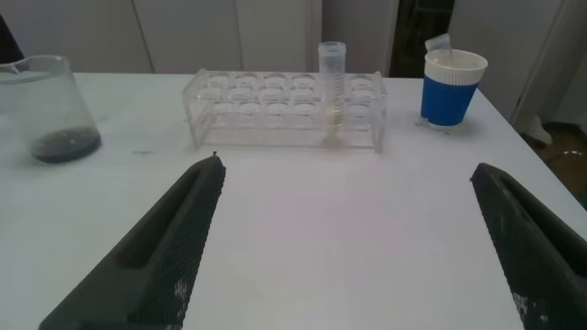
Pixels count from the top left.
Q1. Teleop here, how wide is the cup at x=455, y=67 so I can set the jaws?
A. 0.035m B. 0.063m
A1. B.

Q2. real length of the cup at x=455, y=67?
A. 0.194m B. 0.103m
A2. B.

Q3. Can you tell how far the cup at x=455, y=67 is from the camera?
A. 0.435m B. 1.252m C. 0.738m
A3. A.

